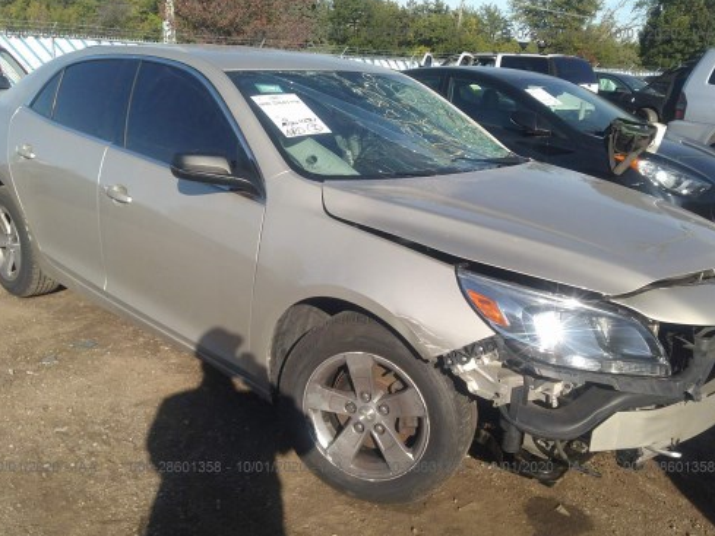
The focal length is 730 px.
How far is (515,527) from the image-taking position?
283 centimetres

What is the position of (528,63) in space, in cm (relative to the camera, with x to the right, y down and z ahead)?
(349, -417, 1504)

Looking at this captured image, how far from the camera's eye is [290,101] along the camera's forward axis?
134 inches

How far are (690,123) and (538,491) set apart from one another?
9172 mm

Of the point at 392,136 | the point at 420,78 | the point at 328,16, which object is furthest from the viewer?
the point at 328,16

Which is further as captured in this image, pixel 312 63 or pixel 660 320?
pixel 312 63

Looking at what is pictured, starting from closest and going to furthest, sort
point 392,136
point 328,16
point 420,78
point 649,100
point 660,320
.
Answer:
point 660,320, point 392,136, point 420,78, point 649,100, point 328,16

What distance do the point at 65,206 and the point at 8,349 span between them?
2.97ft

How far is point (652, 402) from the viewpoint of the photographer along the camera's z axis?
2.40 m

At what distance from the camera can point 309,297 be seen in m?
2.86

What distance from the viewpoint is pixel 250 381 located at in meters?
3.24

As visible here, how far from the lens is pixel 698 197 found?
5.94 m

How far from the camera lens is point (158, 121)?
12.0 feet

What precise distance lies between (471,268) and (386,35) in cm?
4581

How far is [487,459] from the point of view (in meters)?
3.26

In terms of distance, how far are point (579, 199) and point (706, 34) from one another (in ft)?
187

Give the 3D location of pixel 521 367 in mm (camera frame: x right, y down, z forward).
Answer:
(529, 321, 2354)

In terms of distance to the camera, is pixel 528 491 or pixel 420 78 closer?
pixel 528 491

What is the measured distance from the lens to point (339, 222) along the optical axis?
284cm

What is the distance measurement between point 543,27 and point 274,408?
2548 inches

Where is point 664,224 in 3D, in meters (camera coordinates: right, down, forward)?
(1.26, -0.18, 3.00)

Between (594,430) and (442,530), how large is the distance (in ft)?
2.56

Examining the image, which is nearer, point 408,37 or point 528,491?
point 528,491
